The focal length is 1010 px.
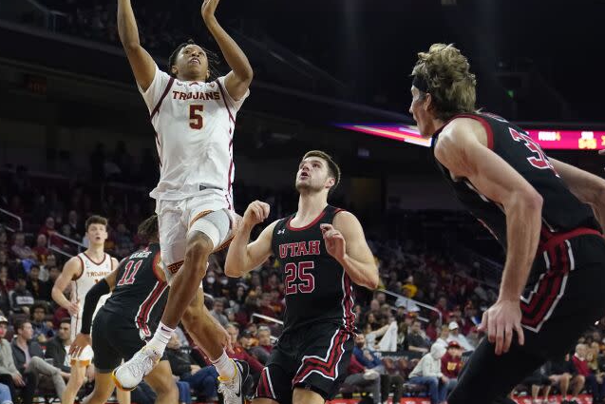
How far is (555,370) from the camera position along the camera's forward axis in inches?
780

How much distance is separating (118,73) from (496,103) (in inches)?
468

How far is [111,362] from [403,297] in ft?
48.7

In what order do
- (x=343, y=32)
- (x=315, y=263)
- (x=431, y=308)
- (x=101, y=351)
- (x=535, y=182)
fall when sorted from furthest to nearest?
(x=343, y=32) > (x=431, y=308) > (x=101, y=351) > (x=315, y=263) > (x=535, y=182)

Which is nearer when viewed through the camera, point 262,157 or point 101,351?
point 101,351

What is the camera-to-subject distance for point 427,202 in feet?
107

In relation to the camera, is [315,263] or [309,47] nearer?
[315,263]

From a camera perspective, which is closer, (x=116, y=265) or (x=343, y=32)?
(x=116, y=265)

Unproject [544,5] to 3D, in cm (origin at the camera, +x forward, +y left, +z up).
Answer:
(3320, -795, 646)

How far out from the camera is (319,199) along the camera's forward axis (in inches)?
253

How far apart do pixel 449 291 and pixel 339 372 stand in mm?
20103

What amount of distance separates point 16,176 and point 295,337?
17215mm

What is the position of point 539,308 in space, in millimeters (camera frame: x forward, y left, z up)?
(3976, -929, -416)

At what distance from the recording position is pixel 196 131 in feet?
22.3

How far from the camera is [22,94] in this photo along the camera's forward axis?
929 inches

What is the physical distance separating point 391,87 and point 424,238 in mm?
4562

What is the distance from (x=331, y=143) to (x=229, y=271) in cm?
2364

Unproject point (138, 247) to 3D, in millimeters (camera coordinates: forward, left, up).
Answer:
(20427, 3341, -927)

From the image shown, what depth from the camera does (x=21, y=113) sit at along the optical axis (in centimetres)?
2506

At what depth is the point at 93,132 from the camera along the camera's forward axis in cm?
2672

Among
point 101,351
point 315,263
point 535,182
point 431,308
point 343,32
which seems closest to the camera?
point 535,182

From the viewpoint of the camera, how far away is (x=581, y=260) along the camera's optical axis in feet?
13.0

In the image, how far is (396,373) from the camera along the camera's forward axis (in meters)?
16.9
